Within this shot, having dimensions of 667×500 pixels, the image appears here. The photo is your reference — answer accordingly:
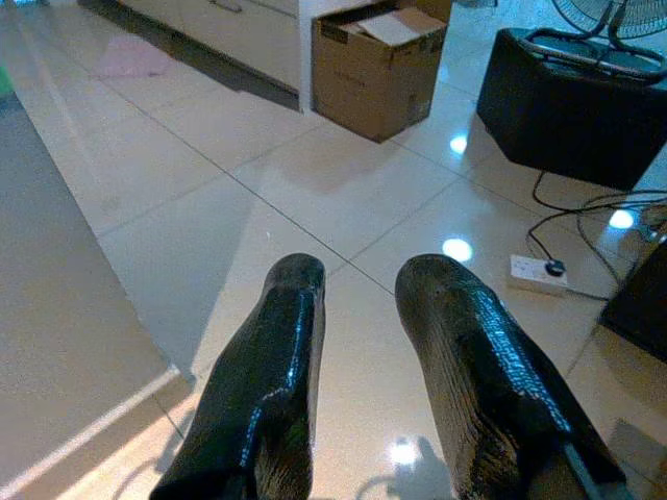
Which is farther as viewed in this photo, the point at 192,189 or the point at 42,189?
the point at 192,189

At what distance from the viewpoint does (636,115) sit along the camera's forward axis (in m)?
0.98

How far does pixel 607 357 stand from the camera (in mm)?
818

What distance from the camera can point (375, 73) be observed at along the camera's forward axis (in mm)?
1140

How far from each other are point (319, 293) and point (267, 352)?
0.02m

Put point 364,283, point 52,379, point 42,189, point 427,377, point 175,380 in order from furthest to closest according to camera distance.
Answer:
point 364,283, point 175,380, point 52,379, point 42,189, point 427,377

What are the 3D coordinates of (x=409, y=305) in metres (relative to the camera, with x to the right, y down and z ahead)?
(0.017, 0.013, 0.096)

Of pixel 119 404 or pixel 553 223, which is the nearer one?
pixel 119 404

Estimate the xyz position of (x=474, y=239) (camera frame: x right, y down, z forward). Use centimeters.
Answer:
(33.5, -1.8, 100.7)

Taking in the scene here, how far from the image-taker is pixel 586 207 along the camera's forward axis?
106.8 centimetres

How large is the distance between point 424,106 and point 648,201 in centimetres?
66.5

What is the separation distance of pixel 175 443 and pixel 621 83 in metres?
1.21

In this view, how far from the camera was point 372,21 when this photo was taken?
3.762 feet

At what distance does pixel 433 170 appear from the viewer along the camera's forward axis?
3.904 ft

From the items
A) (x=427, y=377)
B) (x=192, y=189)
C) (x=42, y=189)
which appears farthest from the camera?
(x=192, y=189)

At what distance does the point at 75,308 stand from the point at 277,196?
0.65 meters

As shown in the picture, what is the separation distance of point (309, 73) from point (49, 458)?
1147mm

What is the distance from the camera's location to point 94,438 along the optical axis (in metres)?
0.67

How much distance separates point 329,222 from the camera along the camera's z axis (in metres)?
1.05

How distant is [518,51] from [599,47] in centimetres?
19.3

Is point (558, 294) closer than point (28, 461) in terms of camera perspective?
No

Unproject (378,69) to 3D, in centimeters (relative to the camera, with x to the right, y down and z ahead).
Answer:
(11.8, -47.6, 112.5)

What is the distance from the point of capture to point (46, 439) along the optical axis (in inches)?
24.43
